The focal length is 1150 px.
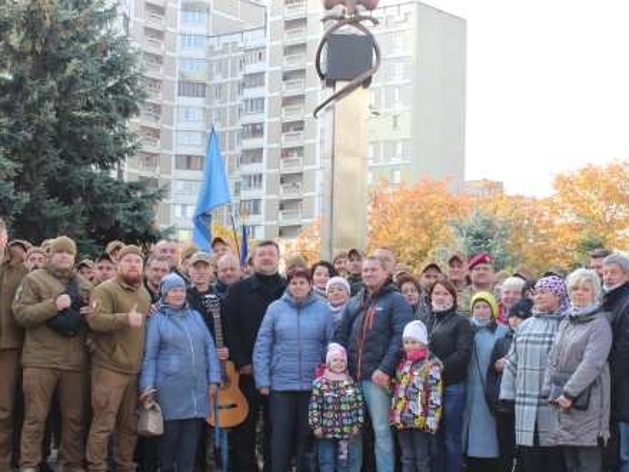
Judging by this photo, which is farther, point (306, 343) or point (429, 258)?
point (429, 258)

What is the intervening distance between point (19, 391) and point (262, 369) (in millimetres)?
2196

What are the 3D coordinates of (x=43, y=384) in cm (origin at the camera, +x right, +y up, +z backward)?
(-230, -126, -974)

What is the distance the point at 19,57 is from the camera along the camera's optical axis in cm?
2254

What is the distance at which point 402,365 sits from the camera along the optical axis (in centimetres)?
967

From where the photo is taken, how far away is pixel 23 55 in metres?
22.6

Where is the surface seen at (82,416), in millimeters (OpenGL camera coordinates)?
(-2029, -1579, -10008)

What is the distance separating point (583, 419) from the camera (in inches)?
343

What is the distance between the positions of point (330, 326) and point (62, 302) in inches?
91.2

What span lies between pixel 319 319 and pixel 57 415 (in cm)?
262

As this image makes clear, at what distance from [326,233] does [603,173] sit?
49.1m

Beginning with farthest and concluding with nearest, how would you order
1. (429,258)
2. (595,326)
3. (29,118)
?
(429,258) > (29,118) > (595,326)

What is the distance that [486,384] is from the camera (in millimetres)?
9799

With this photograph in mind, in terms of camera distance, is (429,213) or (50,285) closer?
(50,285)

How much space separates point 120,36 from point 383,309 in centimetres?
1630

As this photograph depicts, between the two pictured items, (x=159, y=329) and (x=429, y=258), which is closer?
(x=159, y=329)

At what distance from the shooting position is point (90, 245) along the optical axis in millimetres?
22419

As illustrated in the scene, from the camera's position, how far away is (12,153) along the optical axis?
72.3 ft

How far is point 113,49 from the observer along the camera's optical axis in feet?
78.8

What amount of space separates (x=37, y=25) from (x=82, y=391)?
1401cm

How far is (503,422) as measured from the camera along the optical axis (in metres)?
9.86

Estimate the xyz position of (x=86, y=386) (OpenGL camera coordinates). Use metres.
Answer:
(-2.00, -1.32, -10.03)

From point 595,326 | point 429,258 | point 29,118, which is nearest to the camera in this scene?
point 595,326
